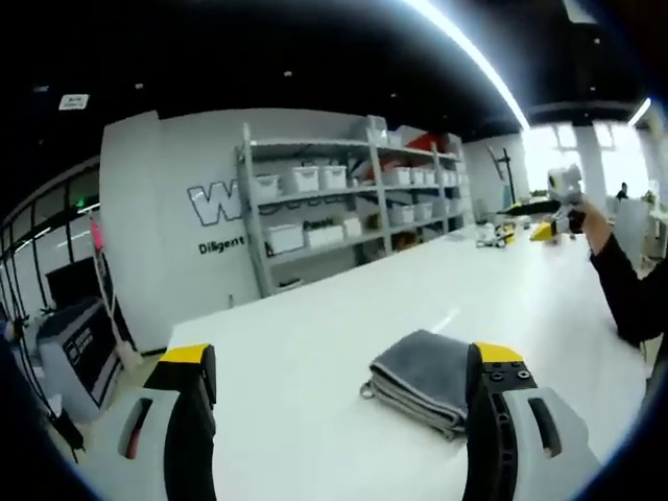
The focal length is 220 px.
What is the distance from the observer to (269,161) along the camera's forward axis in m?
2.42

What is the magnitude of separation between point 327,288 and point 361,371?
523 mm

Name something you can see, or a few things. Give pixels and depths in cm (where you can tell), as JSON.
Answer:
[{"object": "white table", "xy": [313, 344], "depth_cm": 50.0}, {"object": "dark sleeve", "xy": [626, 297]}]

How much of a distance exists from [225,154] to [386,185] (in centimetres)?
217.8

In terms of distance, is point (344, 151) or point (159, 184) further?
point (344, 151)

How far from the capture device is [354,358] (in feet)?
1.39

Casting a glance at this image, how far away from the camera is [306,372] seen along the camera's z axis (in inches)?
15.72

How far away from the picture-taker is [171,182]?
1840mm

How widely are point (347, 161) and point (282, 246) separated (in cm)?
167.0

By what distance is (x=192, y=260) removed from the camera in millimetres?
2030

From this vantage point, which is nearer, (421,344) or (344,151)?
(421,344)

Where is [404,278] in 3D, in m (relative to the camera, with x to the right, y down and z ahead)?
(0.268, 0.112, 0.858)

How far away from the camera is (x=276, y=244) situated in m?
2.19

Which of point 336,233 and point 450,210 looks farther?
point 450,210

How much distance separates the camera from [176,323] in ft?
6.30

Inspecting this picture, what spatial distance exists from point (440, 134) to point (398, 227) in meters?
3.29

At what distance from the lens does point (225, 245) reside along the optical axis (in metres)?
2.24

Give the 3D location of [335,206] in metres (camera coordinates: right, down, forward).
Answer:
(-0.030, -0.610, 3.026)
